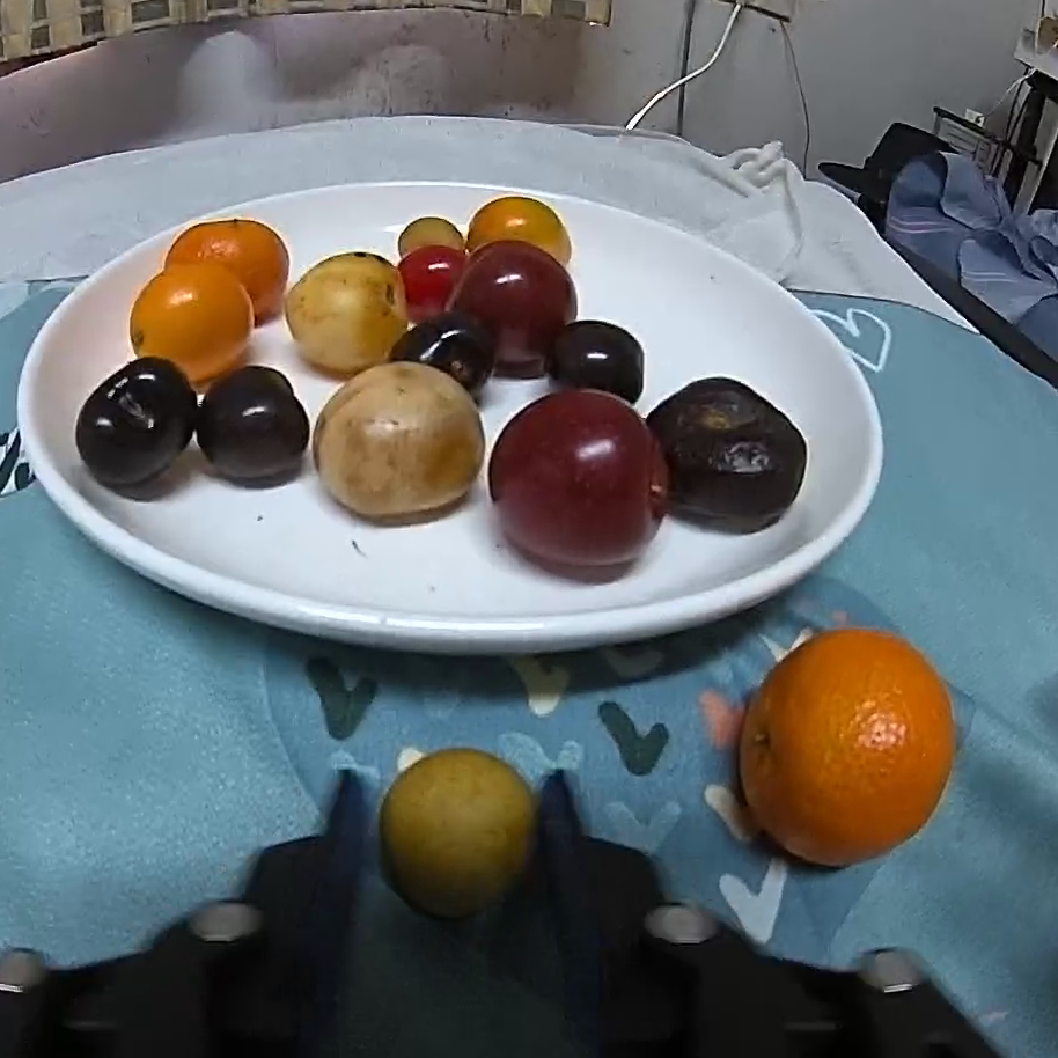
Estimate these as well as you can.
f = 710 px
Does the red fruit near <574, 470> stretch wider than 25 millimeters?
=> Yes.
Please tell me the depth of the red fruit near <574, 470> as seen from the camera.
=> Approximately 139 millimeters.
